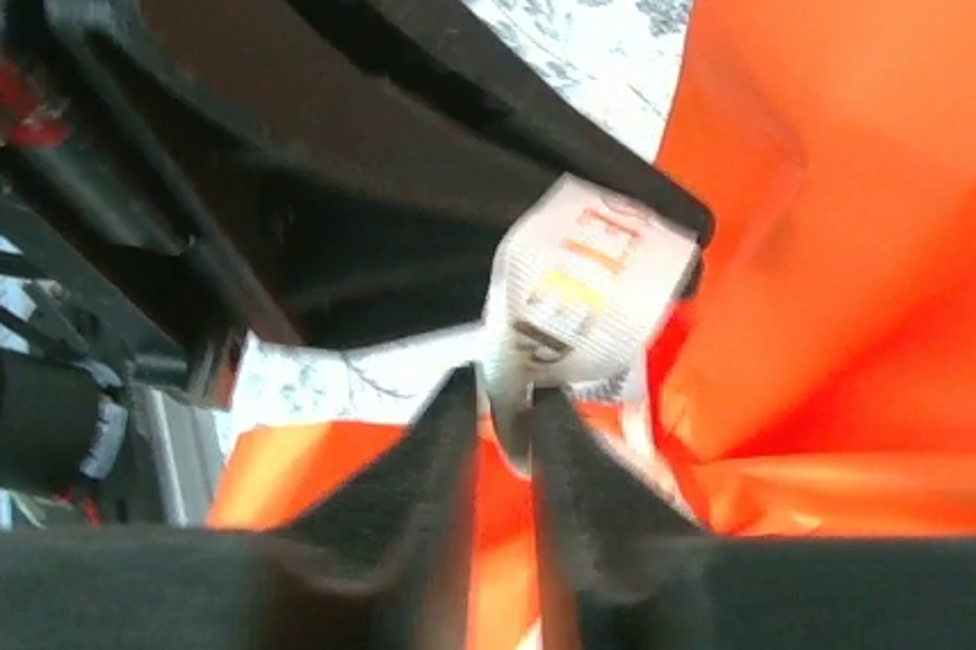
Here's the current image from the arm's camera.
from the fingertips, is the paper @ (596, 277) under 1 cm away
no

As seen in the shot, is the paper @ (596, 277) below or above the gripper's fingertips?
above

